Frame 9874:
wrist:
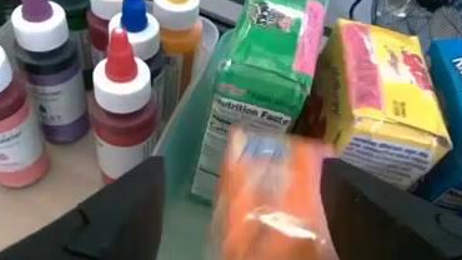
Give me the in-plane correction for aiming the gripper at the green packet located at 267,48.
Right 1.5 centimetres / up 1.7 centimetres
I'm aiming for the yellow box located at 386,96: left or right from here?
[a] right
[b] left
a
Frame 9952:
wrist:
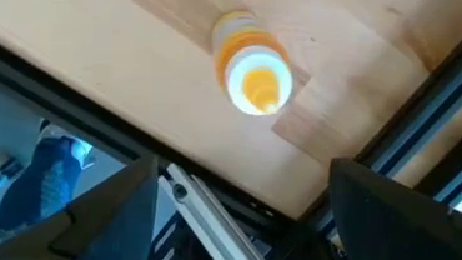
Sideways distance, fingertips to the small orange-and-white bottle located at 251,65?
Right 0.7 centimetres
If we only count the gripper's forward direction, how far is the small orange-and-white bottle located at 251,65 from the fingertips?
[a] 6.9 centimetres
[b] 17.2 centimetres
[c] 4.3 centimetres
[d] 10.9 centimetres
a
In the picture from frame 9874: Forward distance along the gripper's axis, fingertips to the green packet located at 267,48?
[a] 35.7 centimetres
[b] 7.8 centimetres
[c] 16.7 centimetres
b
